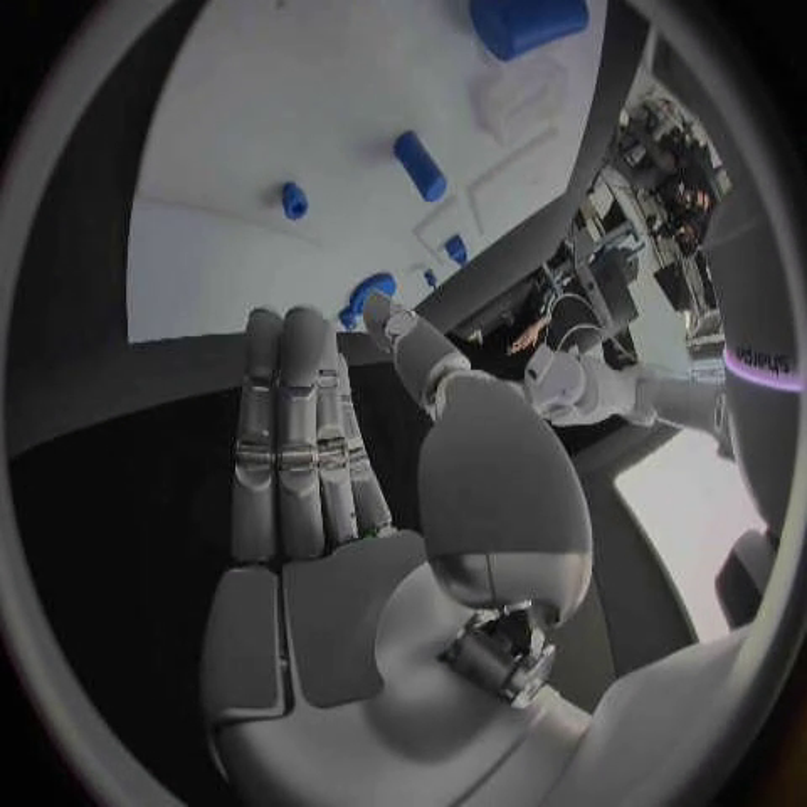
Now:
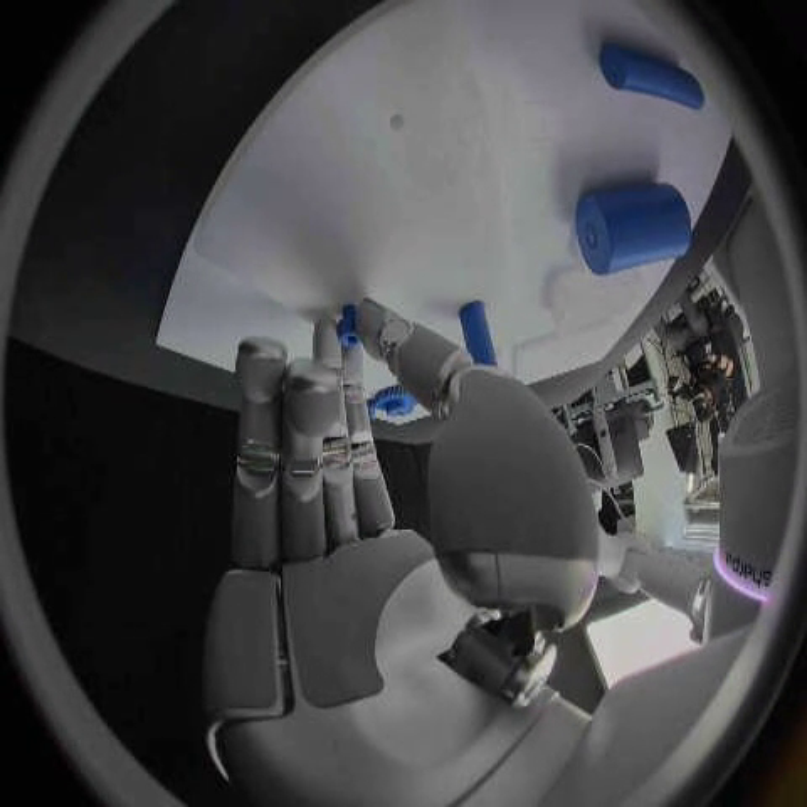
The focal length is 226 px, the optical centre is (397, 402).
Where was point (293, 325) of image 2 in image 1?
[245, 240]
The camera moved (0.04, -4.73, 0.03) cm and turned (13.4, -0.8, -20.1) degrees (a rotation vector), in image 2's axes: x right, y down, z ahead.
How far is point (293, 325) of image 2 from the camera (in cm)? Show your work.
Same point in image 1: (245, 240)
Lens distortion: too large to triangulate
Depth ≈ 14.2 cm
